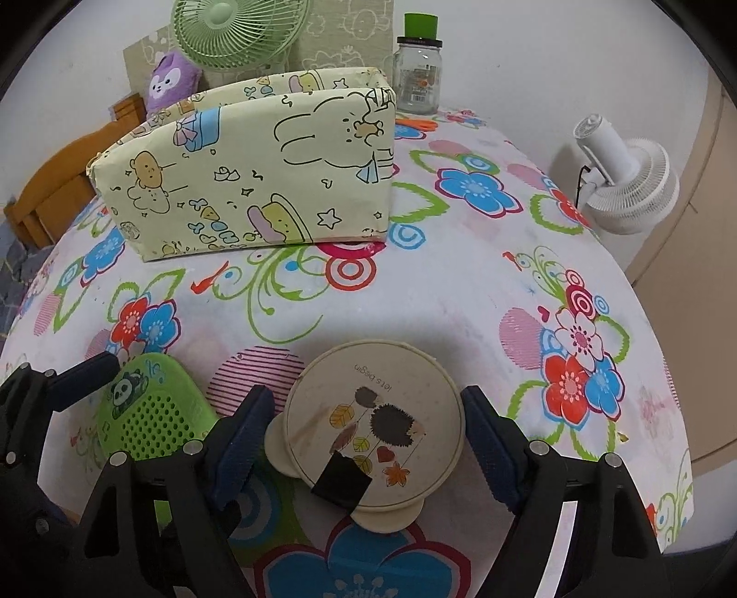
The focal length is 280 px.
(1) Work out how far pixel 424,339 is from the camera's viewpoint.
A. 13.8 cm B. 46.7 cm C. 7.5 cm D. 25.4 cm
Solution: A. 13.8 cm
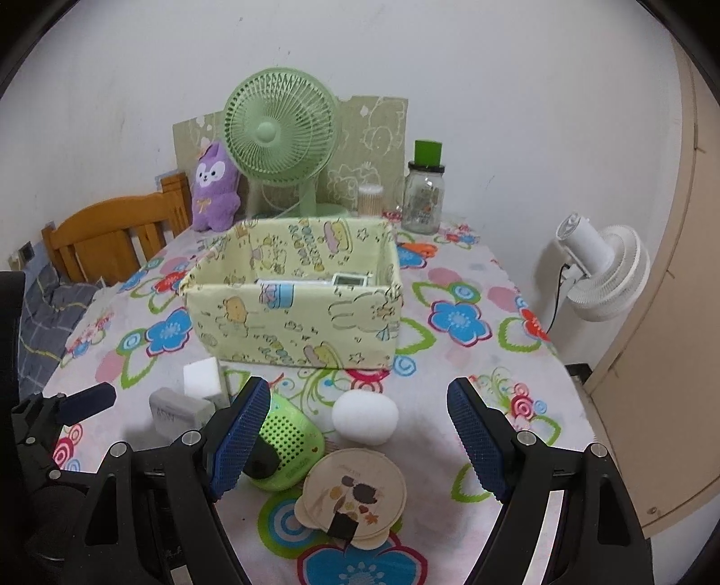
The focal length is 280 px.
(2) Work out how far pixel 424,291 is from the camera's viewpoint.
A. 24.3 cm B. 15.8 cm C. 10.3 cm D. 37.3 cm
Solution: D. 37.3 cm
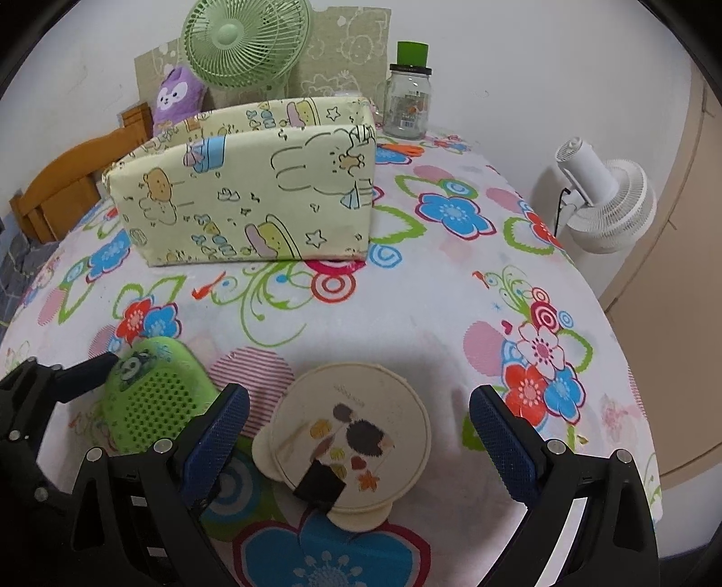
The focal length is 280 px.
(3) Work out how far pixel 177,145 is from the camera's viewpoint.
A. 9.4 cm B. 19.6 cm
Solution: B. 19.6 cm
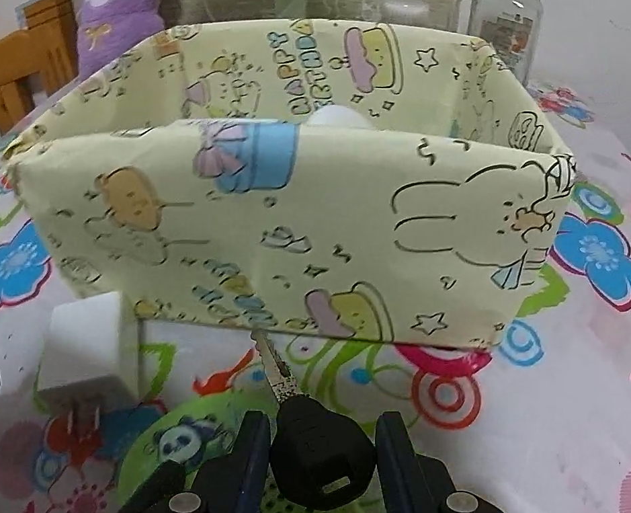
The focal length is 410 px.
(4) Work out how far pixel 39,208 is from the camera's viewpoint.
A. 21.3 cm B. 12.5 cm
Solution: B. 12.5 cm
